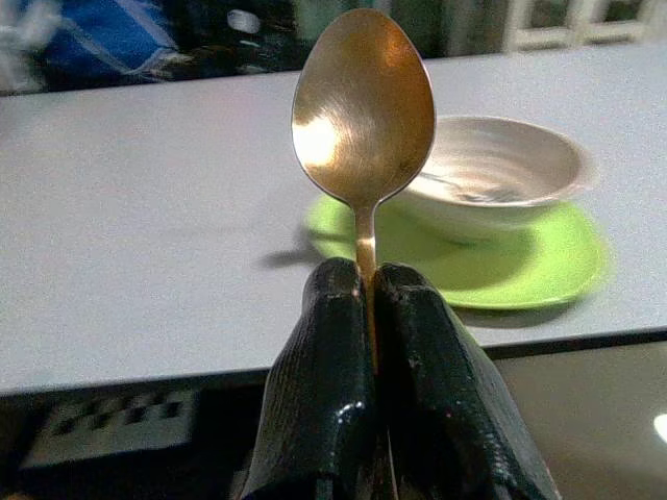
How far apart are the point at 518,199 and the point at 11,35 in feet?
3.130

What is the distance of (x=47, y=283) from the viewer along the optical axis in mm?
309

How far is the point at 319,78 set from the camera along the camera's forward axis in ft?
0.420

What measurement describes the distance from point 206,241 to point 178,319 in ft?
0.288

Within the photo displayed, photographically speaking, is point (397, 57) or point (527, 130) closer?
point (397, 57)

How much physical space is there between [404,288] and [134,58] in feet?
3.132

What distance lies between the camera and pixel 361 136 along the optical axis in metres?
0.126

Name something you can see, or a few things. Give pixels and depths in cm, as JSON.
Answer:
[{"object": "green plate", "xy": [542, 260], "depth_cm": 29.4}, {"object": "whitish bowl", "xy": [499, 167], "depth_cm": 34.8}, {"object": "spoon", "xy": [363, 105], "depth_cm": 12.7}]

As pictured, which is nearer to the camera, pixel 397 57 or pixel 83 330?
pixel 397 57

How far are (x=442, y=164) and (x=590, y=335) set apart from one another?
172 mm

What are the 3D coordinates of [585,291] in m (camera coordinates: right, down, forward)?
(0.156, 0.029, 0.263)

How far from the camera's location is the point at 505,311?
0.261 m

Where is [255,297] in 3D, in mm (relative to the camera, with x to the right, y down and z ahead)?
(-54, 36, 287)

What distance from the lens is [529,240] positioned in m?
0.312

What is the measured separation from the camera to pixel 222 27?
38.90 inches

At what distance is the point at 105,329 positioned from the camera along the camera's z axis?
26.9 centimetres

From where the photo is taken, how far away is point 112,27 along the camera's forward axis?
0.826 meters

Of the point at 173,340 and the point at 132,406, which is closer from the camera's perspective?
the point at 173,340
